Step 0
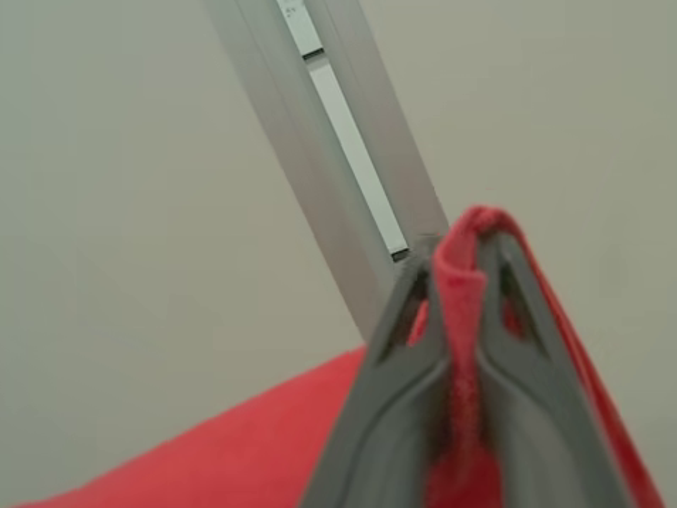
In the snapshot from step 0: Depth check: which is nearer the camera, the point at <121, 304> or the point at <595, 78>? the point at <595, 78>
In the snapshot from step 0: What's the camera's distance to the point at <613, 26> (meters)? 0.392 metres
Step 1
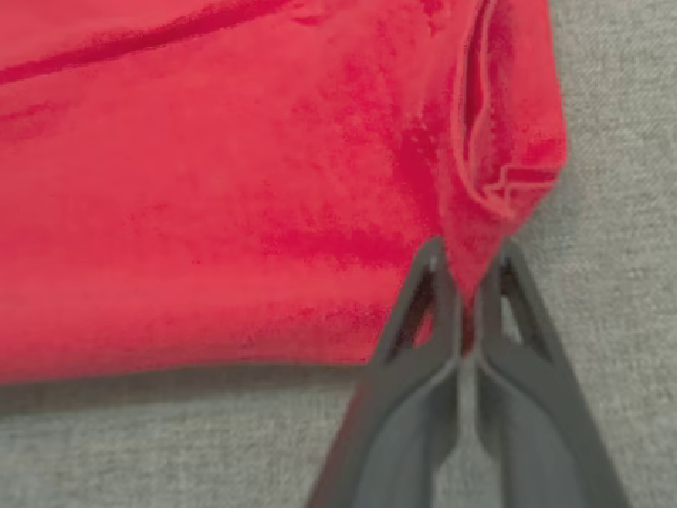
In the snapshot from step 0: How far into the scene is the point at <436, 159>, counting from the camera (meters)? 0.438 metres
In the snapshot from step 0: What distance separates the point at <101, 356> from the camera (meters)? 0.521 metres
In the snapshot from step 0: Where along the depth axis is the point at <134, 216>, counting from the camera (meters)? 0.490 metres
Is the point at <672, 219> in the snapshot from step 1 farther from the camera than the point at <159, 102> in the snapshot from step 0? no
